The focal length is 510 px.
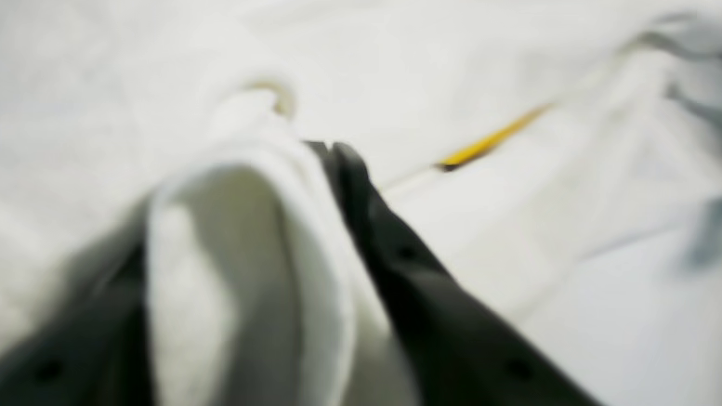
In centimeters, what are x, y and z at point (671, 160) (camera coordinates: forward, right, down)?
(24.1, 13.4, -1.9)

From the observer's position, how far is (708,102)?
24.3cm

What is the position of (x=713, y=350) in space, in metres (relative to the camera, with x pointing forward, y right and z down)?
(0.269, 0.169, 0.072)

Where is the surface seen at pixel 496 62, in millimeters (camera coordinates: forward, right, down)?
(197, 49, -52)

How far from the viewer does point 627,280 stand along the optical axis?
24.8cm

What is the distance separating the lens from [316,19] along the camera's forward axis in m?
0.18

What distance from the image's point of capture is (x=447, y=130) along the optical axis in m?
0.19

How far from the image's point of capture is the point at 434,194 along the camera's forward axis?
18.3 cm

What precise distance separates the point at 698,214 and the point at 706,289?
0.133 feet

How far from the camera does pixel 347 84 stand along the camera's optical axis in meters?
0.17

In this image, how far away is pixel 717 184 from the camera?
0.26 metres

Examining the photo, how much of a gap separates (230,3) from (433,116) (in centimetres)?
8.3

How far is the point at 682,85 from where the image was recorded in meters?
0.24

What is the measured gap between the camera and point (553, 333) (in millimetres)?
230
